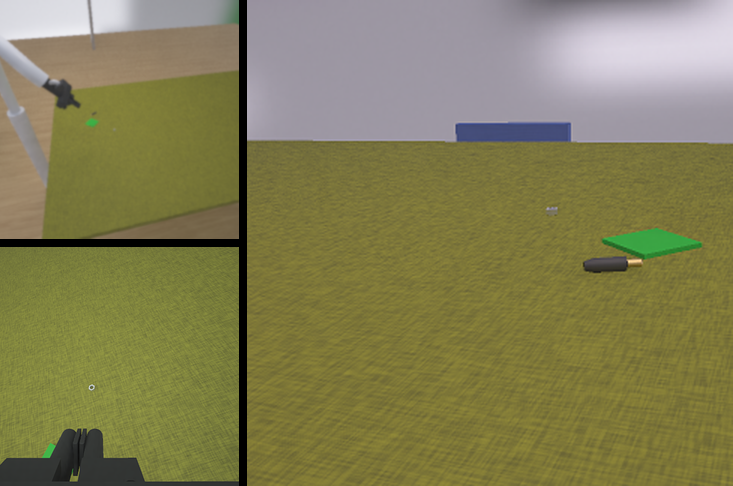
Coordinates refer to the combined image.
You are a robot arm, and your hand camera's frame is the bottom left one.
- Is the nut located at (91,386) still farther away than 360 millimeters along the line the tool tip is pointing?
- No
